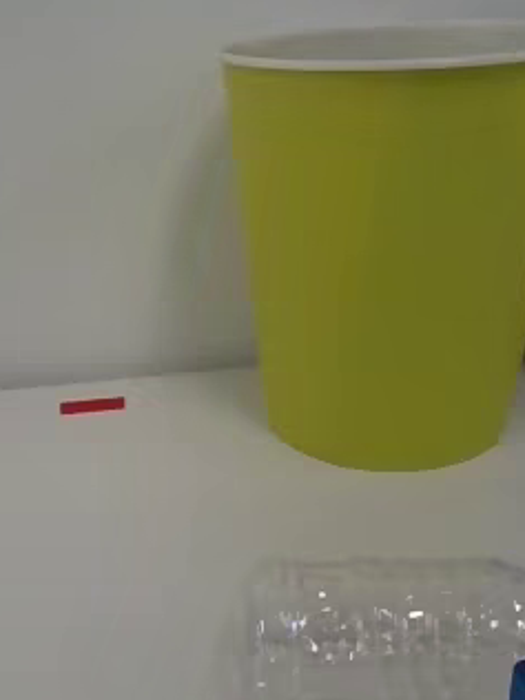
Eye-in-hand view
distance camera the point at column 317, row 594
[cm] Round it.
33 cm.
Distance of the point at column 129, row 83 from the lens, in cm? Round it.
58 cm.
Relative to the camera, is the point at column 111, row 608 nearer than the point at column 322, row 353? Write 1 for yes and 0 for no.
1
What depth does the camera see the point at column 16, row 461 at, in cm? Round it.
54 cm.
